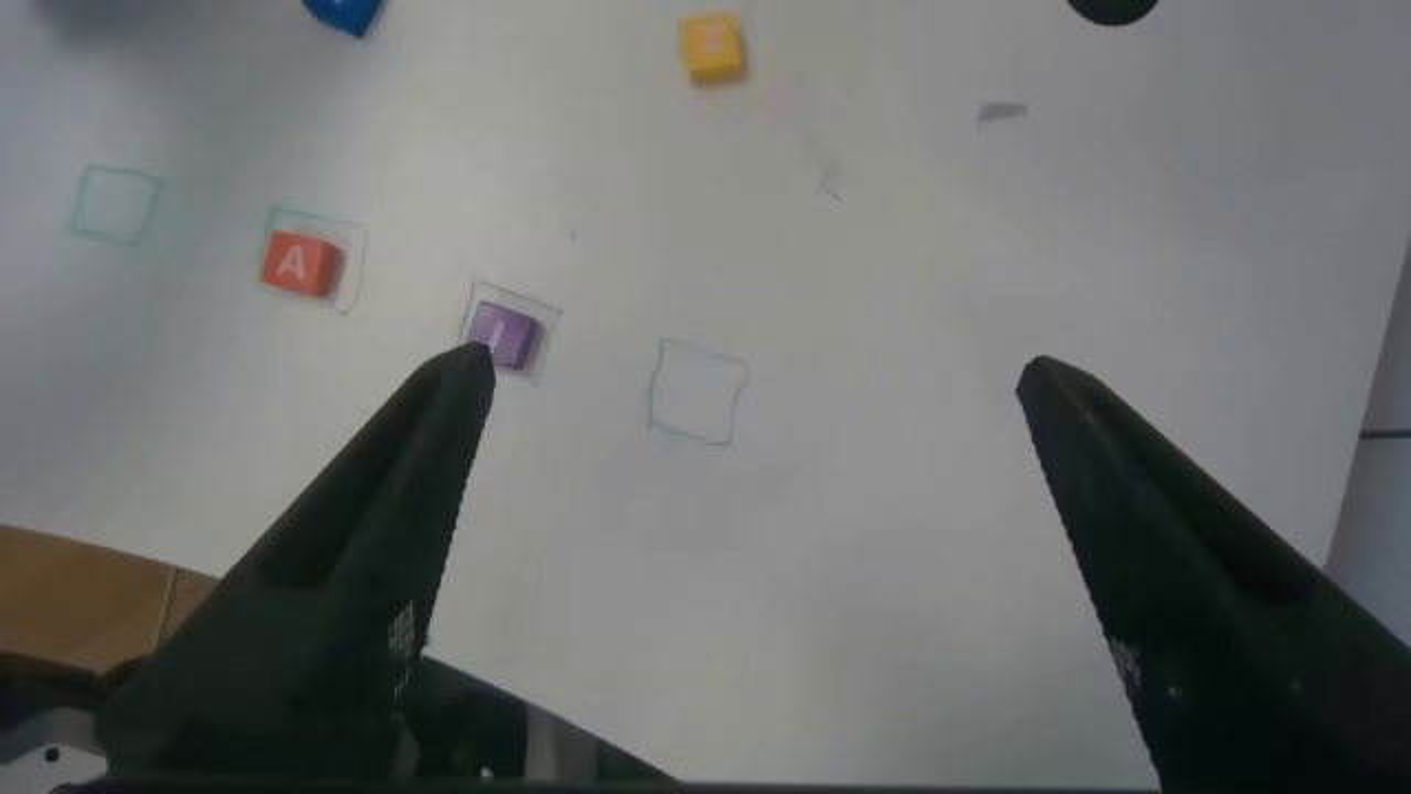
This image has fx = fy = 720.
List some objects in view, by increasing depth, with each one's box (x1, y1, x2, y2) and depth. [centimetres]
1. purple letter block: [470, 302, 538, 371]; 38.3 cm
2. yellow block: [681, 13, 745, 82]; 38.9 cm
3. brown cardboard box: [0, 525, 216, 673]; 103.9 cm

